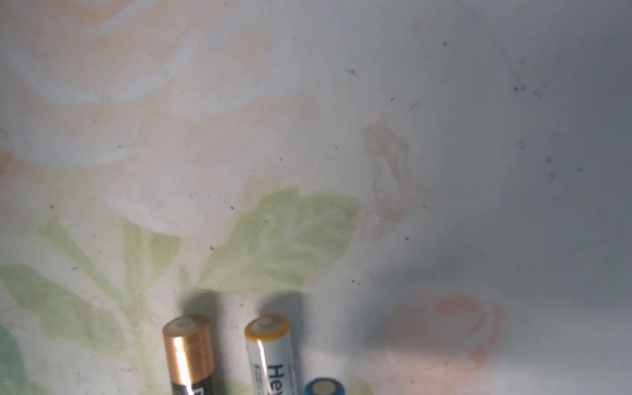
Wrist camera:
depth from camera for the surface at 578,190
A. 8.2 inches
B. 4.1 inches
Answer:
B
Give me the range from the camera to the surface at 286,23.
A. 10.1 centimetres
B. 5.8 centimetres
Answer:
A
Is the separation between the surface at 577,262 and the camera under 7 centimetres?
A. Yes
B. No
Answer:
B
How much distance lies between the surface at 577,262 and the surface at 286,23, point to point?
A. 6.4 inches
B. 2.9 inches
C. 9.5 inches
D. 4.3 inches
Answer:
D
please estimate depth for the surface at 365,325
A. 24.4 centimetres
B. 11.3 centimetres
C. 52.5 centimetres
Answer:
B
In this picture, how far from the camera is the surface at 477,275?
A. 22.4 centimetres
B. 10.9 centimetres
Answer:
B
